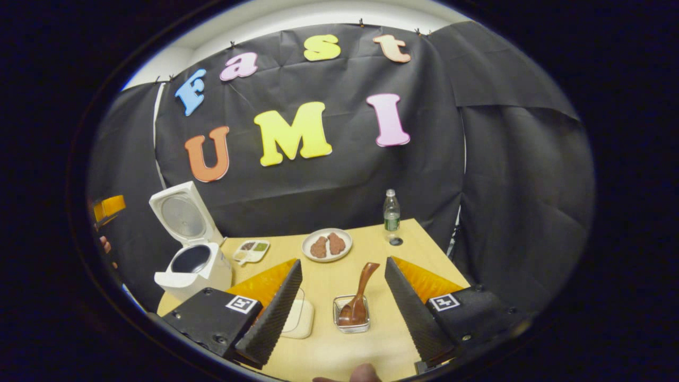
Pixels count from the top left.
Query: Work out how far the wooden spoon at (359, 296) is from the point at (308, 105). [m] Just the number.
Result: 0.858
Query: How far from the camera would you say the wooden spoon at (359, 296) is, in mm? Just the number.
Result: 301
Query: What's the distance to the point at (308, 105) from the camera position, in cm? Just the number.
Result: 70.5
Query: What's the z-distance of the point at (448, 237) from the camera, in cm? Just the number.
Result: 94.8
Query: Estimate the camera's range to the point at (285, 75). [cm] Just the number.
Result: 63.3
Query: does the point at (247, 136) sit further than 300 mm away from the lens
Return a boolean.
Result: True
